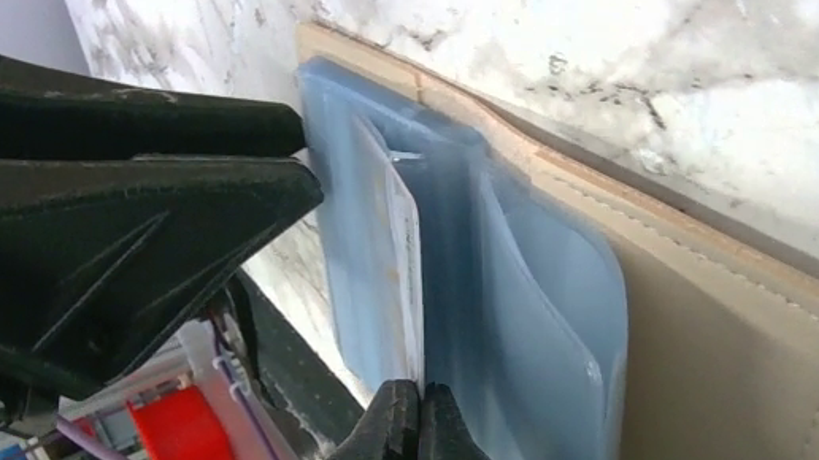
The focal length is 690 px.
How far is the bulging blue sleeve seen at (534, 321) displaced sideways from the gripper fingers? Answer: Compared with the fingertips, the bulging blue sleeve seen at (534, 321) sits off to the side by 2.1 centimeters right.
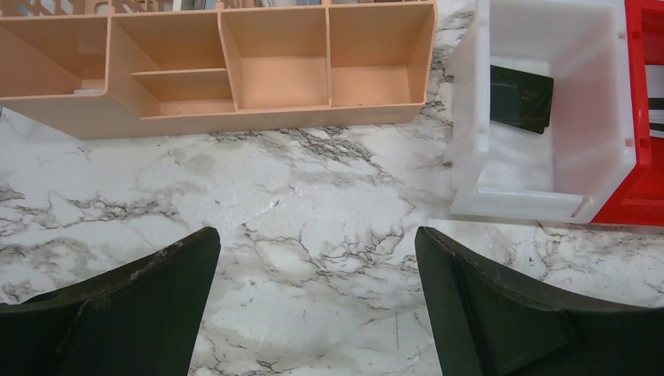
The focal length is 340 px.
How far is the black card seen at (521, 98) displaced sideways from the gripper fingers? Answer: Compared with the fingertips, the black card seen at (521, 98) sits off to the side by 19.2 centimeters right.
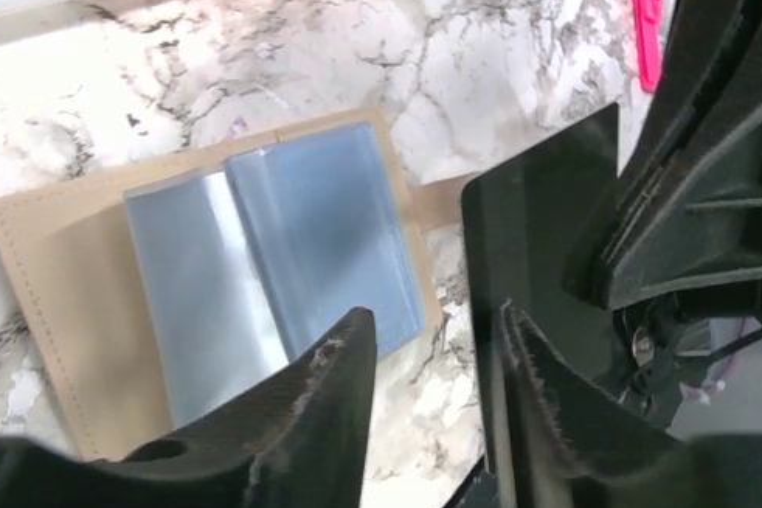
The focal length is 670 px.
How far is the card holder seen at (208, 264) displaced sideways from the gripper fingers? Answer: Compared with the fingertips, the card holder seen at (208, 264) sits off to the side by 7.9 centimeters left.
